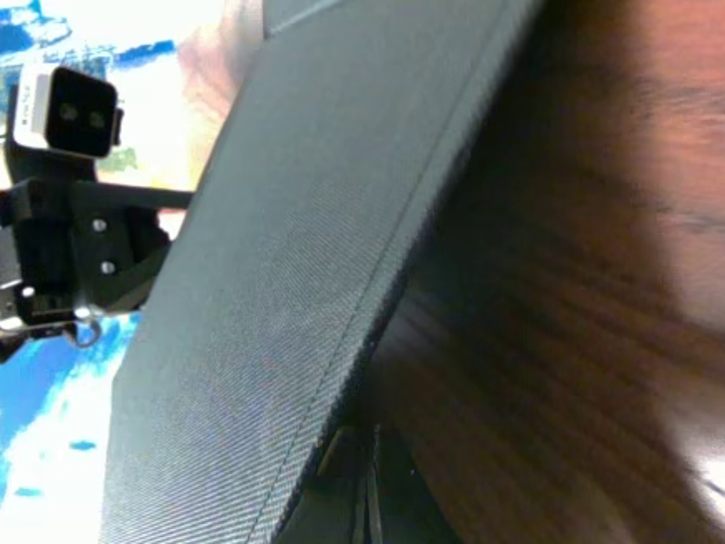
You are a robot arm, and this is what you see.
1. For this image, determine the depth of the spot at pixel (421,461).
(a) 11.2 inches
(b) 5.4 inches
b
2. Tell me: the spot at pixel (238,64) or the spot at pixel (494,360), which is nearer the camera?
(a) the spot at pixel (494,360)
(b) the spot at pixel (238,64)
a
3. Which is farther from the spot the photo was taken from, the spot at pixel (226,2) or the spot at pixel (434,311)?
(a) the spot at pixel (434,311)
(b) the spot at pixel (226,2)
b
4. Estimate the camera's range to the spot at pixel (517,203).
(a) 7.0 inches
(b) 3.6 inches
b
5. need distance the spot at pixel (238,64) to the spot at pixel (690,478)
(a) 21.8 inches
(b) 12.2 inches
b
